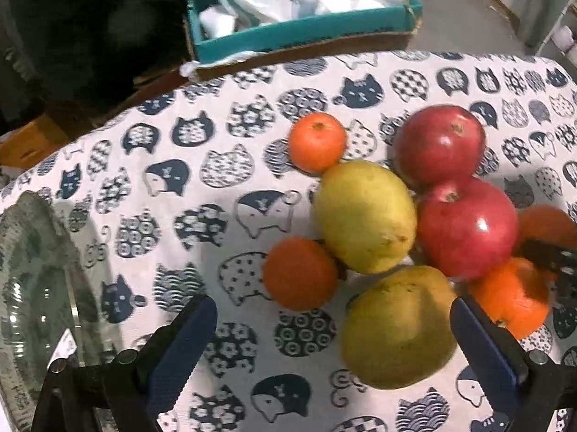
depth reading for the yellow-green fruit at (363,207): 15.5 centimeters
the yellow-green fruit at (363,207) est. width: 5.7 centimeters
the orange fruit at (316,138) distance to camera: 19.0 centimeters
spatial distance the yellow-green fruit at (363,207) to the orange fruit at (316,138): 6.5 centimeters
